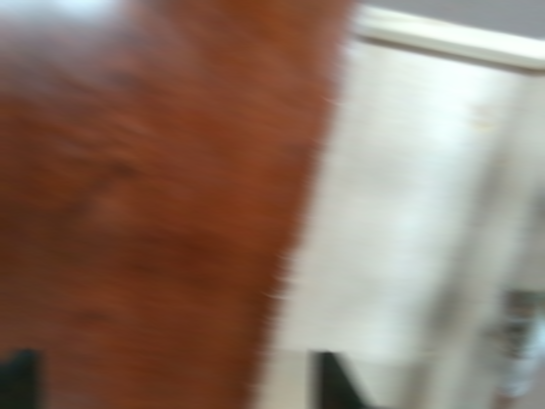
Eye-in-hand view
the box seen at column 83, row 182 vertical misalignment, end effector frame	Up: 6 centimetres
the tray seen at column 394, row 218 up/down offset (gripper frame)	Up: 3 centimetres
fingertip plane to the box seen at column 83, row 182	9 centimetres
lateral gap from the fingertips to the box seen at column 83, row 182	Left: 5 centimetres
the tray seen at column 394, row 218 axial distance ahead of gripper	17 centimetres
